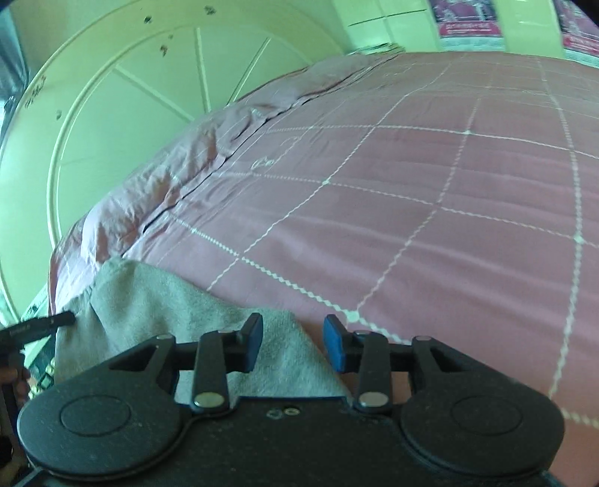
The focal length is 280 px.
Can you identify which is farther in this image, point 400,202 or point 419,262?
point 400,202

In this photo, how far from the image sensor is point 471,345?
15.1 cm

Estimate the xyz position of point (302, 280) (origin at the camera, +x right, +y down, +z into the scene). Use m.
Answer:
(0.006, 0.019, 0.252)

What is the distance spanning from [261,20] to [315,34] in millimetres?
369

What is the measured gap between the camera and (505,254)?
180mm

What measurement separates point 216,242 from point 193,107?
818 millimetres

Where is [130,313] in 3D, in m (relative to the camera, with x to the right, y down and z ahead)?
(-0.184, 0.061, 0.270)

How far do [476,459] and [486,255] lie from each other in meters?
0.199

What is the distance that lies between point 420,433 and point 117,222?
0.631 meters

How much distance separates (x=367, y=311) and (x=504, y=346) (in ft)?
0.344

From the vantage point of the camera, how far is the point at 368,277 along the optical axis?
0.227m

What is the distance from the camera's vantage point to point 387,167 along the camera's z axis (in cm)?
32.4

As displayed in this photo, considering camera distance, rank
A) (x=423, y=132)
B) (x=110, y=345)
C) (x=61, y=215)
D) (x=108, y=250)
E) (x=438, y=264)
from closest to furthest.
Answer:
(x=438, y=264) → (x=110, y=345) → (x=423, y=132) → (x=108, y=250) → (x=61, y=215)

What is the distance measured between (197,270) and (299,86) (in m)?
0.717

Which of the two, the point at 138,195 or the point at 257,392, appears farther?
the point at 138,195

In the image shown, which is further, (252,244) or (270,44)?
(270,44)

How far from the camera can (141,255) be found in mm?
442

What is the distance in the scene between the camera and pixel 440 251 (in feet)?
0.696

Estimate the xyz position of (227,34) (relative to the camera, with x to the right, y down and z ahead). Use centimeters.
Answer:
(-28.3, -92.8, 86.7)

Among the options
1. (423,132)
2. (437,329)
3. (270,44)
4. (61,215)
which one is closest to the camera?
(437,329)

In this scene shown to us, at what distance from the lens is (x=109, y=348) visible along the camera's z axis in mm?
265

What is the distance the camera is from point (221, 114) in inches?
29.06

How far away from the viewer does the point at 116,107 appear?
0.707 meters
